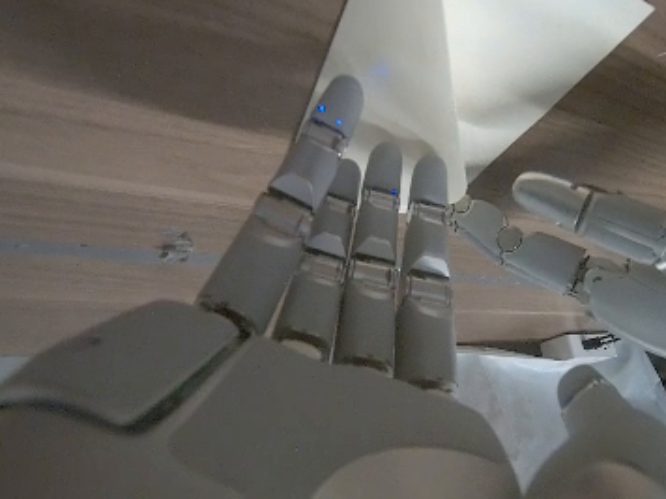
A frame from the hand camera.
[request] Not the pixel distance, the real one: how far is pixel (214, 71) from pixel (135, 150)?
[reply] 6.0 cm
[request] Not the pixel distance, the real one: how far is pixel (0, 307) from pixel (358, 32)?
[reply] 34.0 cm
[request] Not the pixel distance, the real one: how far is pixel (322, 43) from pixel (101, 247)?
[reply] 19.4 cm
